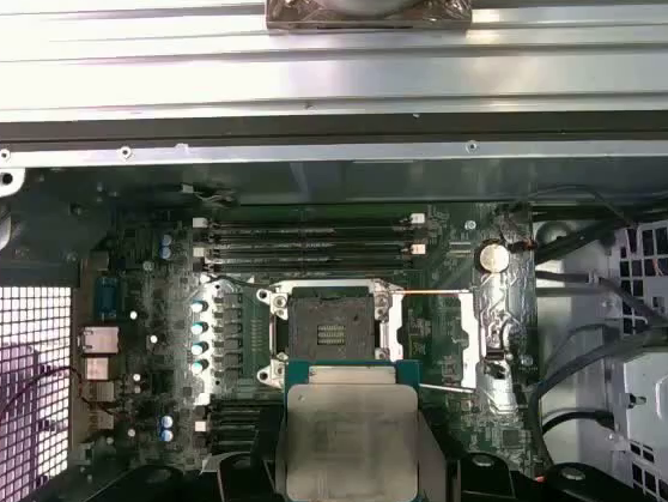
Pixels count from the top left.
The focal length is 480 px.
Q1. For this photo, is the cpu located at (351, 437) or the point at (621, 143) closer to the camera?
A1. The cpu located at (351, 437)

Q2. For this photo, is the point at (463, 16) or the point at (591, 174) closer to the camera?
A2. The point at (591, 174)

Q3. For this photo, is the point at (451, 248) or the point at (11, 198) closer to the camera?
A3. The point at (11, 198)

Q4. What is the direct line distance between the cpu located at (351, 437) and the point at (11, 198)?
A4. 17.2 cm

Q5. Using depth, how far is the point at (451, 248) from the point at (463, 16)?
A5. 17.9 cm

